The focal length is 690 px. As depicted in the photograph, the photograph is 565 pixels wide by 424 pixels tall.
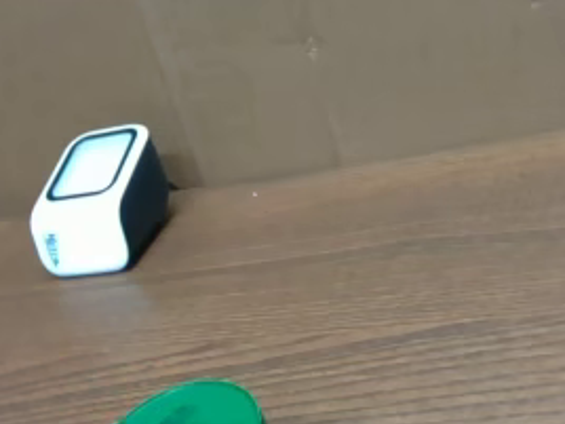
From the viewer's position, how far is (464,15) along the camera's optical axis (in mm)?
564

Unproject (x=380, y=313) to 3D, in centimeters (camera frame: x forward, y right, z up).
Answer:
(43.6, 6.3, -6.4)

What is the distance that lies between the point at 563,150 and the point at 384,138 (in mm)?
162

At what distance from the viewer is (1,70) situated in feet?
2.357

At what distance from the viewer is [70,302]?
1.876 feet

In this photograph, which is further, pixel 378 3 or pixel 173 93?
pixel 173 93

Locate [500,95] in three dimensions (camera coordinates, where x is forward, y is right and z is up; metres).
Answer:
(0.589, 0.193, 0.102)

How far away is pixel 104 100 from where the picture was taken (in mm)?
701

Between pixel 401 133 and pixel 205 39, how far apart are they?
0.664ft

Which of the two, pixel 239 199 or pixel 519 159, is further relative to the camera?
pixel 239 199

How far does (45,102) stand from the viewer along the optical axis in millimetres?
722

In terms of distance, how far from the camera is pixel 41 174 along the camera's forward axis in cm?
77.2

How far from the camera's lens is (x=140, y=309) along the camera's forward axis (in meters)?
0.528

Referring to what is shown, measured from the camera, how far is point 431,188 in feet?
1.848

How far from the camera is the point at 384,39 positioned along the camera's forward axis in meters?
0.593

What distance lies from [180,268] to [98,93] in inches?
9.23

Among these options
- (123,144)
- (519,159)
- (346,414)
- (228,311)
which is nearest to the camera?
(346,414)

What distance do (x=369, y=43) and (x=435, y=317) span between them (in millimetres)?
281

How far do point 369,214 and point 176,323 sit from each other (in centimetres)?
17.8

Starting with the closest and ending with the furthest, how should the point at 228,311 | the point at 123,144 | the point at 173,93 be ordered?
the point at 228,311, the point at 123,144, the point at 173,93

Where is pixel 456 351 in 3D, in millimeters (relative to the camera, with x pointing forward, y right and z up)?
(383, 99, -78)

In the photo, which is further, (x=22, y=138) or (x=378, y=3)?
(x=22, y=138)

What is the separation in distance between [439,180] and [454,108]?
76mm
